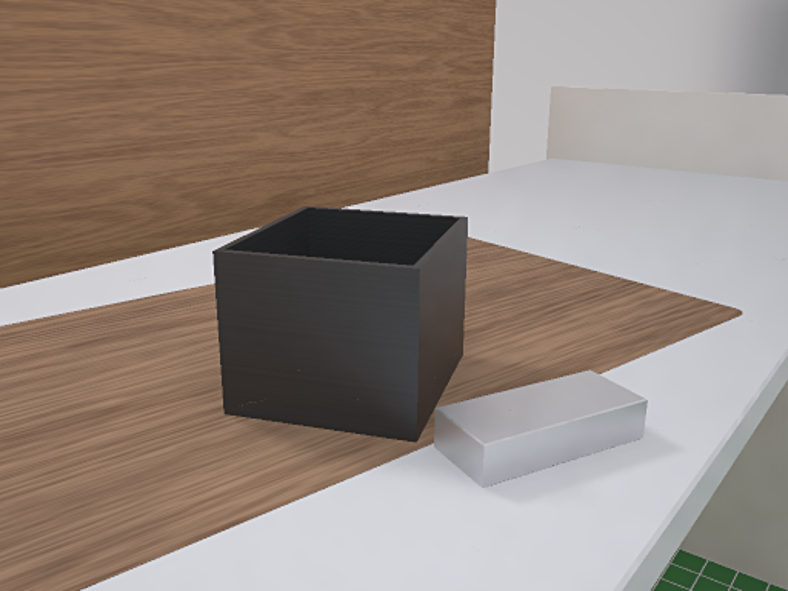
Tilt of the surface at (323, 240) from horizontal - 90°
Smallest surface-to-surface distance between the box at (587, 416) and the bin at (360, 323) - 0.010m
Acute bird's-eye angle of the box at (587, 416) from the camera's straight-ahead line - 61°
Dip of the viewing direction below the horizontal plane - 18°
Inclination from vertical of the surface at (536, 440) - 1°
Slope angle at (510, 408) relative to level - 0°
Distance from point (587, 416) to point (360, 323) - 0.123m
